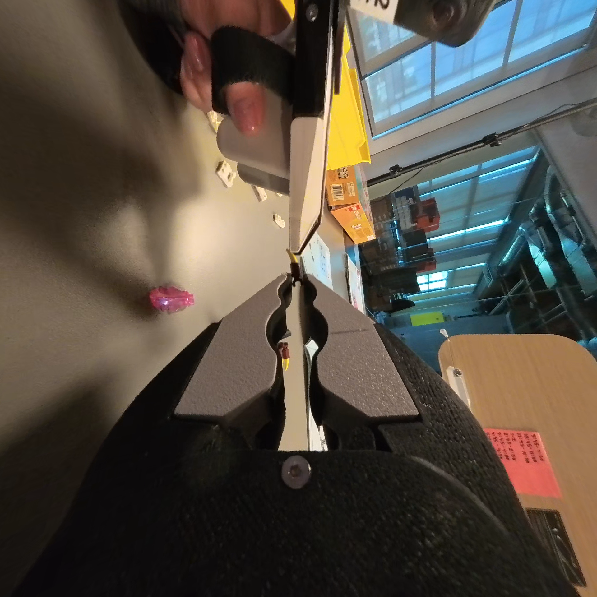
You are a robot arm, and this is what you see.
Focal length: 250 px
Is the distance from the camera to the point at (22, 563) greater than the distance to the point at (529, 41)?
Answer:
No
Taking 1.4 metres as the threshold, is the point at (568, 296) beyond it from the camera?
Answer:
Yes
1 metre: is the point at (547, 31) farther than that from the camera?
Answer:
Yes
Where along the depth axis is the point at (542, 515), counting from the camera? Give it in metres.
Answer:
The camera is 0.33 metres from the point at (542, 515).
